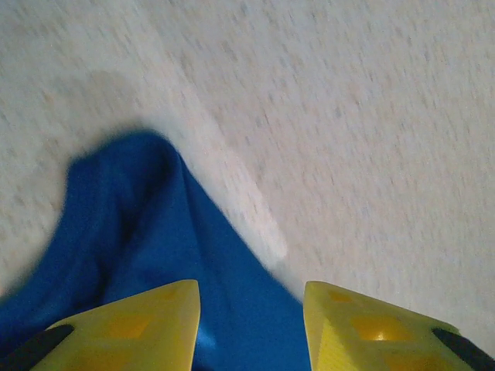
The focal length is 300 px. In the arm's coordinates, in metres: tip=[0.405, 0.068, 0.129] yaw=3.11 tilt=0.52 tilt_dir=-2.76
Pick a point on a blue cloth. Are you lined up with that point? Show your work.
Blue cloth: pixel (140, 228)
Going straight down, the gripper lands at: (170, 197)
Gap right in the image ≈ -0.020 m
Gap up in the image ≈ -0.018 m
Image right, in the arm's axes = (cos(yaw), sin(yaw)) = (cos(3.11), sin(3.11)) = (-1.000, 0.032)
Image up, in the arm's axes = (-sin(yaw), cos(yaw)) = (-0.032, -1.000)
Move = gap right × image right + gap up × image up = -0.020 × (-1.000, 0.032) + (-0.018) × (-0.032, -1.000) = (0.021, 0.017) m
Target = tip + move = (0.405, 0.068) + (0.021, 0.017) = (0.426, 0.085) m
Length of the move = √(0.021² + 0.017²) = 0.027 m
Lined up (within 0.02 m)? 0.027 ≥ 0.02, so no
